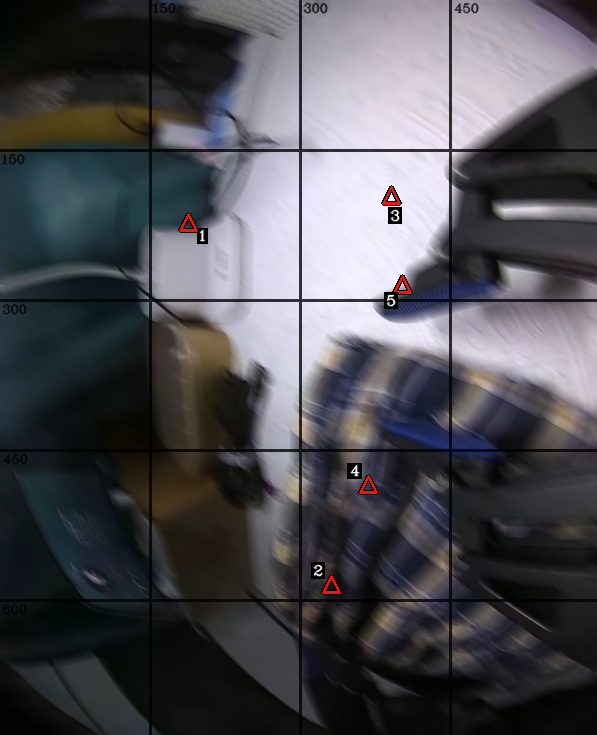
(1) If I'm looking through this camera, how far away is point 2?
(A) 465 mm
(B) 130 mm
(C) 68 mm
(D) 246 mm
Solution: B
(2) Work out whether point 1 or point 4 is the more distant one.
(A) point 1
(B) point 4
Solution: A
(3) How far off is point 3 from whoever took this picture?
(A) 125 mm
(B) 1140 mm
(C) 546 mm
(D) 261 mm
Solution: A
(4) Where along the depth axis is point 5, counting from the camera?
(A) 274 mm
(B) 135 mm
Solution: B
